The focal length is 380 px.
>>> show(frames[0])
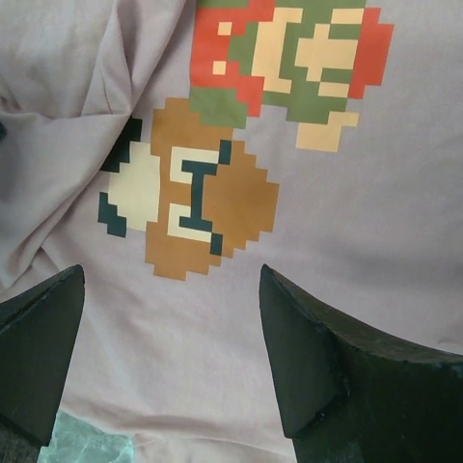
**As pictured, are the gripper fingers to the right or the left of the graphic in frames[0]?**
left

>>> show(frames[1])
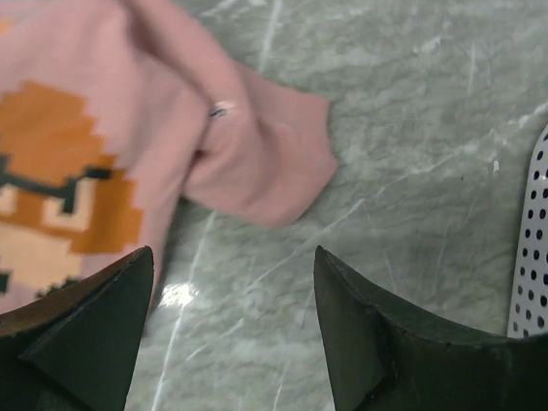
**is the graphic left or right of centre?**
left

